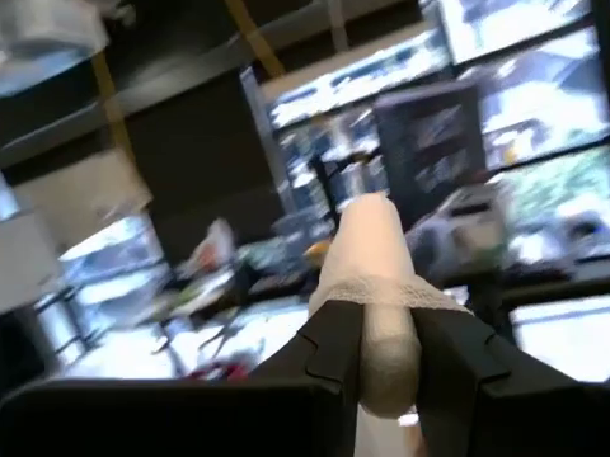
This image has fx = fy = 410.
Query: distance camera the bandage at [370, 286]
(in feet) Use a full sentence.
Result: The bandage at [370, 286] lies at roughly 0.3 feet from the camera.
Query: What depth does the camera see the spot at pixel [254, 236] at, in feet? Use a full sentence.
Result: In camera coordinates, the spot at pixel [254, 236] has a depth of 12.1 feet.
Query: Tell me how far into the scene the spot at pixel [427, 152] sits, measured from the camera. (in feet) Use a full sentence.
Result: The scene depth at the spot at pixel [427, 152] is 3.6 feet.
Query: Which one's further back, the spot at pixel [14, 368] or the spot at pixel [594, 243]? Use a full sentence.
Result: Of the spot at pixel [14, 368] and the spot at pixel [594, 243], the camera is farther from the spot at pixel [14, 368].
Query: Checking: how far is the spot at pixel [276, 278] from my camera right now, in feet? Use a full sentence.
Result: Looking through the camera, the spot at pixel [276, 278] is about 7.6 feet away.
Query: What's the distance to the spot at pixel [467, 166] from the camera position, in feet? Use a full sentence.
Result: The spot at pixel [467, 166] appears at a camera distance of 4.1 feet.
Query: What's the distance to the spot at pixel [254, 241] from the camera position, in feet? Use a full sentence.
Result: Along the camera's viewing axis, the spot at pixel [254, 241] is 12.1 feet out.
